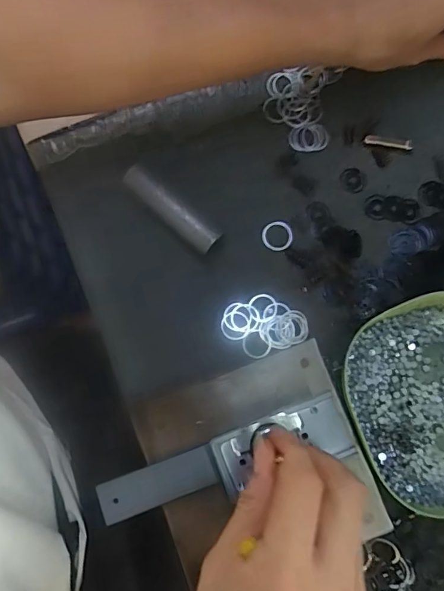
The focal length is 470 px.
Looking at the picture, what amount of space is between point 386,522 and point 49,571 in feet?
0.85

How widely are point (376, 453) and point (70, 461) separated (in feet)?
0.99

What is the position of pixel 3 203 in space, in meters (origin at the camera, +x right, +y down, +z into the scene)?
(-0.351, -0.147, 0.750)

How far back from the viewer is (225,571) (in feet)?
0.74

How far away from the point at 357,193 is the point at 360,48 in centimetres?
11.4

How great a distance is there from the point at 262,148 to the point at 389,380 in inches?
8.72

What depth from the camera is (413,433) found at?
1.183 ft

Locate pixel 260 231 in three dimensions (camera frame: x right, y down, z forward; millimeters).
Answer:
(33, -55, 396)

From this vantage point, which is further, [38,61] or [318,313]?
[318,313]

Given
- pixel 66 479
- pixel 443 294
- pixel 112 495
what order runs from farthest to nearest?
pixel 66 479 > pixel 443 294 > pixel 112 495

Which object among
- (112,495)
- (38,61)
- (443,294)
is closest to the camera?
(38,61)

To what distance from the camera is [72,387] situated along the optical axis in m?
0.49

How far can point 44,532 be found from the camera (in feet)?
1.22

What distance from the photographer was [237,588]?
21.4 centimetres

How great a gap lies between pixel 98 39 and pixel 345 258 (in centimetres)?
24.2

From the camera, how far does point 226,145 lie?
16.12 inches

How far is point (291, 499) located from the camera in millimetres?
228

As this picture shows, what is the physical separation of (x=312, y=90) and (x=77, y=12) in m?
0.22

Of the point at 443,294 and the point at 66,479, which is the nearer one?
the point at 443,294

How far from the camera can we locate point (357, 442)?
0.35 m

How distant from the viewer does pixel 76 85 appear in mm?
312

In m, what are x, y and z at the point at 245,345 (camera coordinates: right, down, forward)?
(0.019, 0.041, 0.380)

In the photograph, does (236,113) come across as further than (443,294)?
Yes
